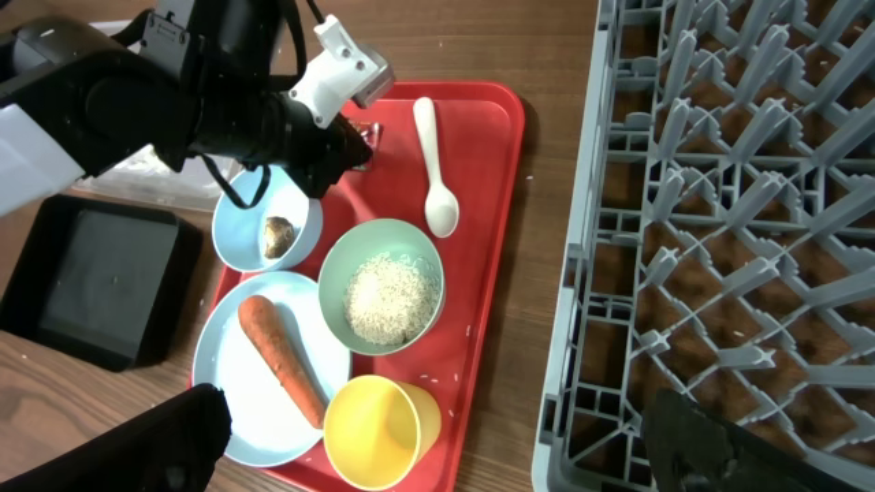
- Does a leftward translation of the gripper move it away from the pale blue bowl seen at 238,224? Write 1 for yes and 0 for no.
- 0
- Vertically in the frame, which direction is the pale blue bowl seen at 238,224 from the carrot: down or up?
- Up
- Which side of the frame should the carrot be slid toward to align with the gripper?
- Right
